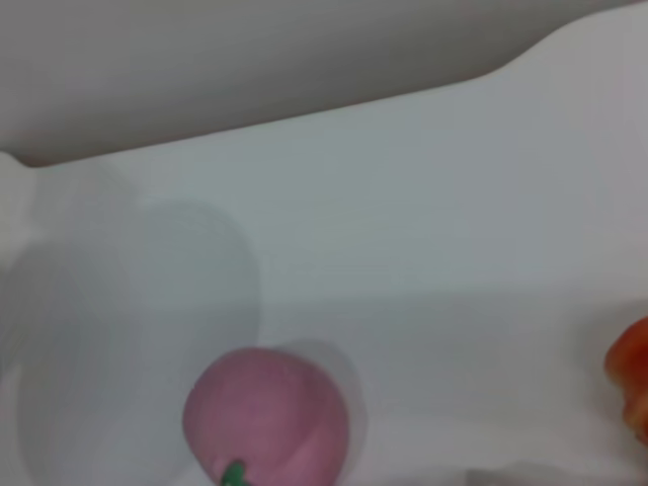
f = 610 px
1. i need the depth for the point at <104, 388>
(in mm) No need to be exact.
It's roughly 332 millimetres from the lens.
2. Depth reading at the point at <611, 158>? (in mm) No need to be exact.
Depth: 274 millimetres.
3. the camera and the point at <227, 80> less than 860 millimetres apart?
Yep.
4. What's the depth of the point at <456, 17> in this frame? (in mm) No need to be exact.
That's 332 millimetres.
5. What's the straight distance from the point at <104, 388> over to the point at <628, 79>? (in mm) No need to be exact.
About 304 millimetres.
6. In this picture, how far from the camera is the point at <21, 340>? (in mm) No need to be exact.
Roughly 371 millimetres from the viewpoint.
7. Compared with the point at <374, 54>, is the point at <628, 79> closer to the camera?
Yep.
